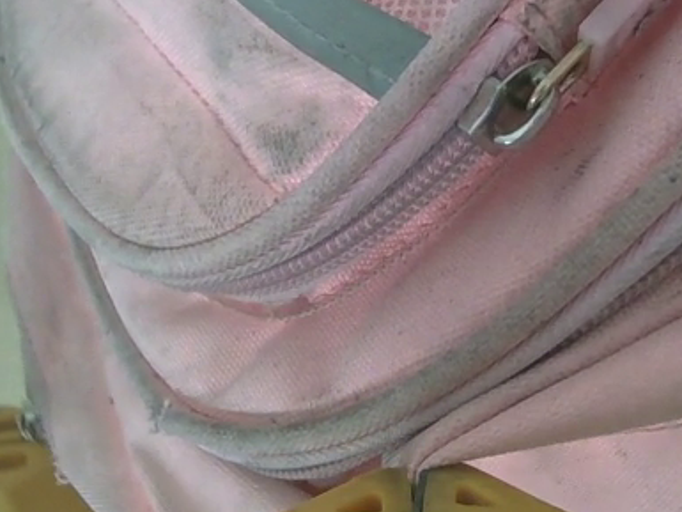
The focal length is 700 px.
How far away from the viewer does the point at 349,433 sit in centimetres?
10.6

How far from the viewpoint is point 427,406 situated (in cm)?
10.2

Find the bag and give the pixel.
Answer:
(387,181)

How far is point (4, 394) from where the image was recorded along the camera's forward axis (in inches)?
18.30

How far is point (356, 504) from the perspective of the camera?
8.1 centimetres
